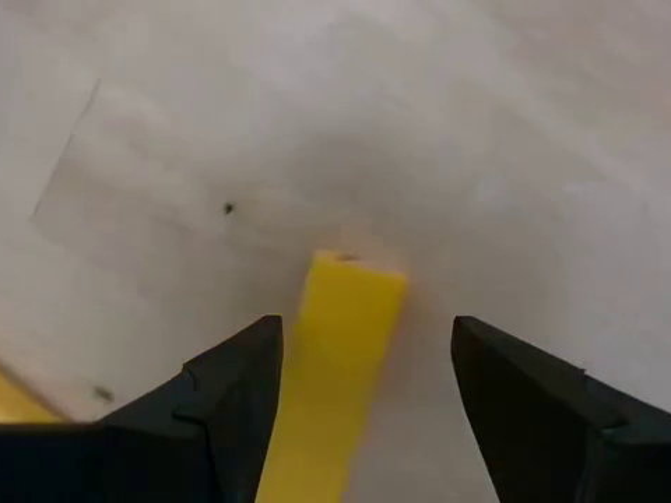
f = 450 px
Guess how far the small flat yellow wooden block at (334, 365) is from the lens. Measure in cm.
11.8 centimetres
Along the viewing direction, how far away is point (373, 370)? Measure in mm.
118 millimetres
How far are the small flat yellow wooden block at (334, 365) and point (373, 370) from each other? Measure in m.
0.010 metres
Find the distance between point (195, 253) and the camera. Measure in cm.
12.5 centimetres
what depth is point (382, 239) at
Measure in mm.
124 millimetres
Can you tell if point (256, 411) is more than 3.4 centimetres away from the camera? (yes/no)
yes
